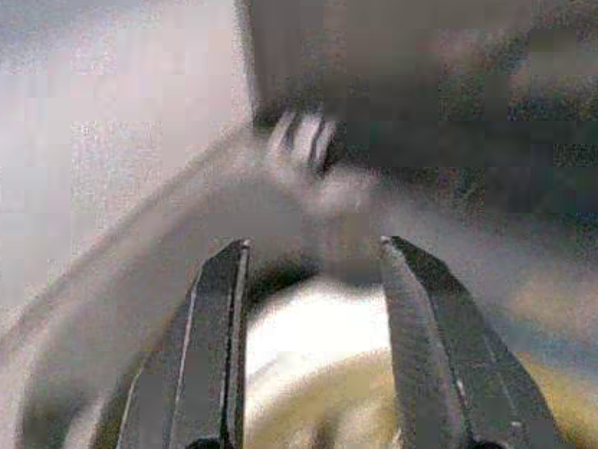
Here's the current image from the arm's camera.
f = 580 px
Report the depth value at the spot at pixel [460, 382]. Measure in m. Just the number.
0.075
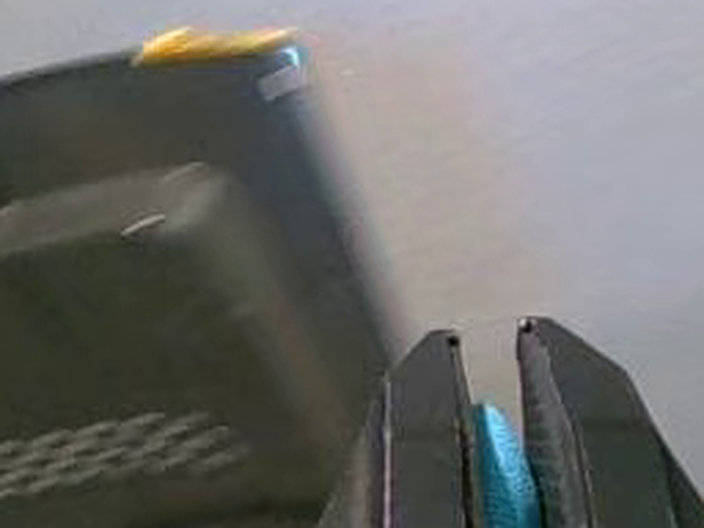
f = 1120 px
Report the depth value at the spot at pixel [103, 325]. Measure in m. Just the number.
0.450
